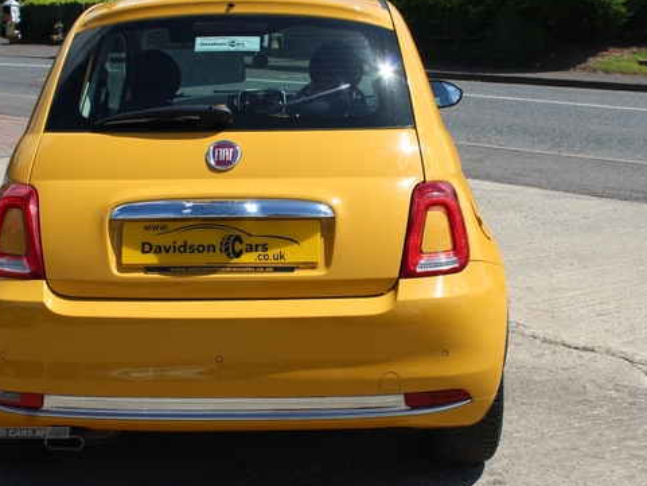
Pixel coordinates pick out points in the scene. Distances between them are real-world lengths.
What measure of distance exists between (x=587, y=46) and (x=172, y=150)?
22129mm

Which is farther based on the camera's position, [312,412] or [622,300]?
[622,300]

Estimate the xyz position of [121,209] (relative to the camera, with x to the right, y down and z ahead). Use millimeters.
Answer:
(-619, -103, 2959)

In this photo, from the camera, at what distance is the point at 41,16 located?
41.7m

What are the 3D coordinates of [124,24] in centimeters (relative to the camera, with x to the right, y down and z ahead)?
(-73, -80, 351)

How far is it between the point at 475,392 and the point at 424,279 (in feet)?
1.28

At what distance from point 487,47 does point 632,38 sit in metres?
3.68

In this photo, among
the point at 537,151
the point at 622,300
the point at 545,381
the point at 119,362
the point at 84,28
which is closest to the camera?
the point at 119,362

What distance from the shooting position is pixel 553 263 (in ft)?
20.2

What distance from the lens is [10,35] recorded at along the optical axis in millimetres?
42590

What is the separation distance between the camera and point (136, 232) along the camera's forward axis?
2970 mm

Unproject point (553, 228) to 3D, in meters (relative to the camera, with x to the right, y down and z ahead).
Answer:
(1.68, -0.11, 7.10)

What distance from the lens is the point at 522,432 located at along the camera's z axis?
3808mm

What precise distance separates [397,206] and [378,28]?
818 millimetres

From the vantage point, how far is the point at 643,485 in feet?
11.2

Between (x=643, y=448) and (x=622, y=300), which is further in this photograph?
(x=622, y=300)

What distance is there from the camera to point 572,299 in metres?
5.43

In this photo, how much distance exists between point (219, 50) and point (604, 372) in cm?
228

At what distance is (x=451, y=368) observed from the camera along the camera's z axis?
9.66 feet

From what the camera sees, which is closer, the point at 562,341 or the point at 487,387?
the point at 487,387

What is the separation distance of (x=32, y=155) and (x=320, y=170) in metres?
0.95

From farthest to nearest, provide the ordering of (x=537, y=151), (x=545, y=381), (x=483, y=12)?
(x=483, y=12) → (x=537, y=151) → (x=545, y=381)

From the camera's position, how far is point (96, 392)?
2.89 m
